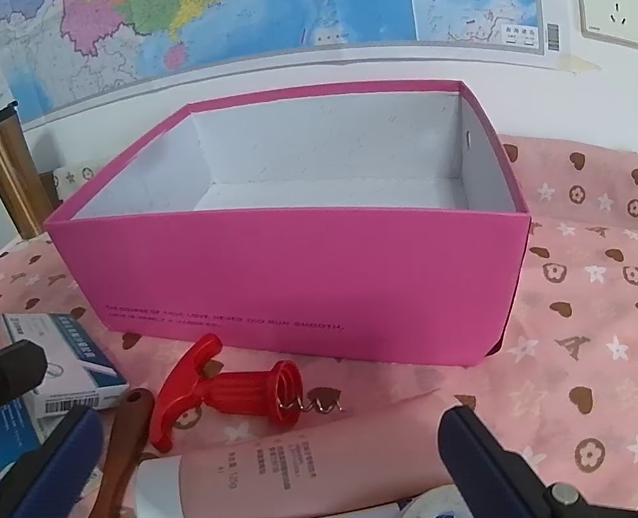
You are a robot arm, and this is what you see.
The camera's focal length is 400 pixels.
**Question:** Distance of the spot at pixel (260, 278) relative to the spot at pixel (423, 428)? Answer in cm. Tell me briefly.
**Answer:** roughly 11.5 centimeters

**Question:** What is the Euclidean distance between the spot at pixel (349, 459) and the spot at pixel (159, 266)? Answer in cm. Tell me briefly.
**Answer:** Around 15.0 centimeters.

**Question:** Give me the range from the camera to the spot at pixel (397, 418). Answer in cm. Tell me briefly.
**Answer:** It's roughly 18.6 centimeters from the lens.

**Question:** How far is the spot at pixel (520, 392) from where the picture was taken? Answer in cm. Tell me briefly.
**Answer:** 19.9 centimeters, roughly.

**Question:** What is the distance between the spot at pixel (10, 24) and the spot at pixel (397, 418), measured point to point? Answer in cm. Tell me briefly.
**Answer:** They're about 73.0 centimeters apart.

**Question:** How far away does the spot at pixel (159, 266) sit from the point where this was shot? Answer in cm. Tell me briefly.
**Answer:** Roughly 22.1 centimeters from the viewpoint.

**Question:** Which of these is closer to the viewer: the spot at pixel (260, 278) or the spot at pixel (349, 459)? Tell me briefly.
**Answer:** The spot at pixel (349, 459), it seems.

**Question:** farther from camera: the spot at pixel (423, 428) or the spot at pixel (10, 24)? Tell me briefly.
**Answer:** Probably the spot at pixel (10, 24).

